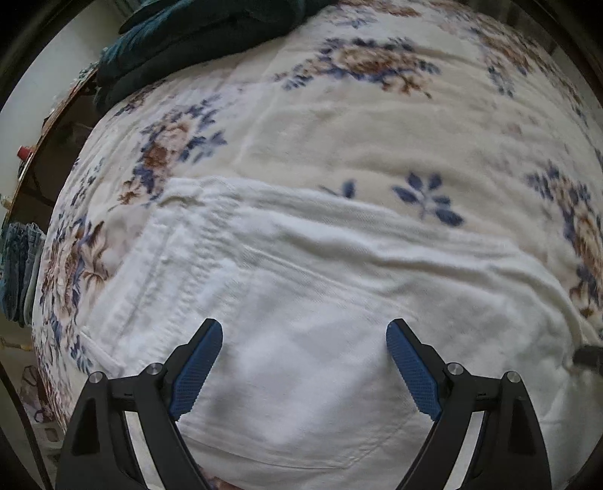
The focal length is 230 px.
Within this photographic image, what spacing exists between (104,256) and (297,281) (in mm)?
294

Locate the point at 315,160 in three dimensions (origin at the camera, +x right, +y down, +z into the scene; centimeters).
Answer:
(1.3, -9.8, 22.7)

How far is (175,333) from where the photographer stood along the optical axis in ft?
0.50

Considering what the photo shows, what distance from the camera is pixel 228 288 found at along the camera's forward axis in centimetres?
16.4

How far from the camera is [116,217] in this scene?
10.03 inches

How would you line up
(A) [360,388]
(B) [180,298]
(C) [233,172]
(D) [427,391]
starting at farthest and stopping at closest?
(C) [233,172]
(B) [180,298]
(A) [360,388]
(D) [427,391]

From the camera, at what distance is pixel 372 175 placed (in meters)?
0.21

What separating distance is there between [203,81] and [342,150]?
0.39 m

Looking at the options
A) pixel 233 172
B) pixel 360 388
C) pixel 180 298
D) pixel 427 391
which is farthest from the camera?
pixel 233 172

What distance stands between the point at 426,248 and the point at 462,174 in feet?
0.37

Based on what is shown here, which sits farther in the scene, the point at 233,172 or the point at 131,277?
the point at 233,172

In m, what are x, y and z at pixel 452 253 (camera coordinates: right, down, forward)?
(0.115, -0.001, 0.151)

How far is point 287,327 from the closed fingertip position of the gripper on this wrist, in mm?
28

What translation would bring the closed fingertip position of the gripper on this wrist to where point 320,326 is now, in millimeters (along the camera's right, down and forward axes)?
(12, 13, 19)

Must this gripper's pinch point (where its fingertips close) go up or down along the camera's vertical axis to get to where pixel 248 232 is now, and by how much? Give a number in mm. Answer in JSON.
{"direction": "up", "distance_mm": 51}

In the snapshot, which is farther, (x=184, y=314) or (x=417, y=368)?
(x=184, y=314)

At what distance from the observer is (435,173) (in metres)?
0.20

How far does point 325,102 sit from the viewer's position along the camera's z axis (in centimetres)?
25.6

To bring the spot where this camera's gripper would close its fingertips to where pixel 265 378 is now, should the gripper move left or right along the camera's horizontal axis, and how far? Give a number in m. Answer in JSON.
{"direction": "left", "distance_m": 0.025}

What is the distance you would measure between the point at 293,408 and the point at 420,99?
0.37 meters

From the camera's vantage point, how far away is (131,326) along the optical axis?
0.513 ft

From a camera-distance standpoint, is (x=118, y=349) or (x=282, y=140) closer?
(x=118, y=349)

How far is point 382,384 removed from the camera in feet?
0.42

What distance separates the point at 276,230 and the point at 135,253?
5.84 inches

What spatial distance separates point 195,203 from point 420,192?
0.682 ft

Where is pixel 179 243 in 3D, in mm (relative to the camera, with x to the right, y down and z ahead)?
(-107, -9, 179)

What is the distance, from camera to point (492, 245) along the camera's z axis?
0.15 meters
